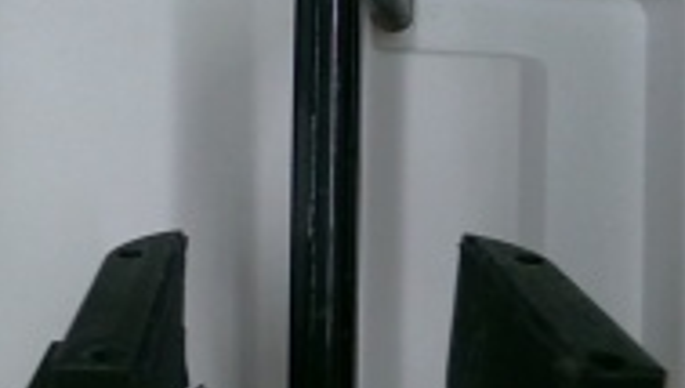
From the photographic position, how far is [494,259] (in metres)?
0.096

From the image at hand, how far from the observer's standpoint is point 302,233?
0.087m

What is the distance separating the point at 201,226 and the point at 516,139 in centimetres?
6.2

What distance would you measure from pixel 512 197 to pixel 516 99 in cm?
1.9

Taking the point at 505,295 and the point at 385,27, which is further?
the point at 385,27

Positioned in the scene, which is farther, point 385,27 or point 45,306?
point 385,27

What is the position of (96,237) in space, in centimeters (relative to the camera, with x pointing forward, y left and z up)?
(12.5, 4.1, -0.7)

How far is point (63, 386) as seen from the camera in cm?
6.8

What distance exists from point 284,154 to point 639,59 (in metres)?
0.073

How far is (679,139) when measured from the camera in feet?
0.524

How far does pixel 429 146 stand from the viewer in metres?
0.150

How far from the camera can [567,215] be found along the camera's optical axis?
0.155 metres

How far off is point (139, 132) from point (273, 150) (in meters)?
0.024

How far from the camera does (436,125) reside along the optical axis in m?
0.151

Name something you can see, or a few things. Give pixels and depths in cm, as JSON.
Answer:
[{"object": "white lid", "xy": [56, 34], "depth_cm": 13.5}, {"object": "handle", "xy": [324, 252], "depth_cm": 8.6}]

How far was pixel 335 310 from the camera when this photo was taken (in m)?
0.085

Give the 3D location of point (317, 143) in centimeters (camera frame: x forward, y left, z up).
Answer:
(8.7, 0.3, 0.5)
